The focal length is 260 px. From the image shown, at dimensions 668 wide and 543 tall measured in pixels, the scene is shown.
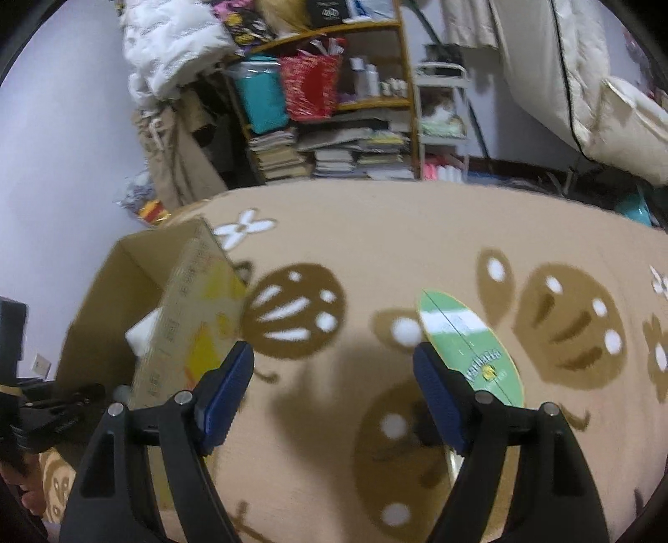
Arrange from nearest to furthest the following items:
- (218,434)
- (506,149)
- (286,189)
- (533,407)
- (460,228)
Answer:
(218,434) < (533,407) < (460,228) < (286,189) < (506,149)

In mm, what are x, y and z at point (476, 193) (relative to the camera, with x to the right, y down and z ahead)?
(218, -127, 332)

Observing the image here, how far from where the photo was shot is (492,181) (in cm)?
103.7

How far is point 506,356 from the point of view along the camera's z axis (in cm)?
17.6

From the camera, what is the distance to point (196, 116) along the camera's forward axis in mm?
802

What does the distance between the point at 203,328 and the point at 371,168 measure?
99.1 centimetres

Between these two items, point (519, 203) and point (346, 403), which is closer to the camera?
point (346, 403)

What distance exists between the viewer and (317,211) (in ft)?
1.178

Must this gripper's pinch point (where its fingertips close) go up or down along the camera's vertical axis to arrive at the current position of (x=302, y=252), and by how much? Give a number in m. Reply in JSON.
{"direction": "up", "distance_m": 0.067}

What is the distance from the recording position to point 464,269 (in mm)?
248

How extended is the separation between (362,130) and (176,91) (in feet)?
2.475

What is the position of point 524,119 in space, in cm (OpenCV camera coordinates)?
(91.9, -75.9, 79.9)

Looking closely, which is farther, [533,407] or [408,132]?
[408,132]

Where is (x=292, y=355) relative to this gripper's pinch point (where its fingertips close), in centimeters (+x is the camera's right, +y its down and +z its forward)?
(-3.7, 3.4, 9.6)

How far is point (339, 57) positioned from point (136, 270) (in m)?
0.848

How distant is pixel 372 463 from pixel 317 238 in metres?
0.252

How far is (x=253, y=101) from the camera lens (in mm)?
752

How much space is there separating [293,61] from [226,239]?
27.18 inches

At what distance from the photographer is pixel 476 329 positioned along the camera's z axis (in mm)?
198

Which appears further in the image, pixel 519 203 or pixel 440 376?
pixel 519 203

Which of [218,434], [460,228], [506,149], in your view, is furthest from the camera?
[506,149]

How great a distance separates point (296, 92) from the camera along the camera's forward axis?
69.7 centimetres

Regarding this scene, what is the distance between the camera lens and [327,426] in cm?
18.1

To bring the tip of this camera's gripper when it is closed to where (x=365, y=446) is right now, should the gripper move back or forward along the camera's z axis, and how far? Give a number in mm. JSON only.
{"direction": "forward", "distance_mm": 36}

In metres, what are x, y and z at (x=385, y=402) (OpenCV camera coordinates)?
(0.042, 0.099, 0.185)

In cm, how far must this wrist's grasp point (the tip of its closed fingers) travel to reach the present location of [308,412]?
9.8

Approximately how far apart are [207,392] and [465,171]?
1068 mm
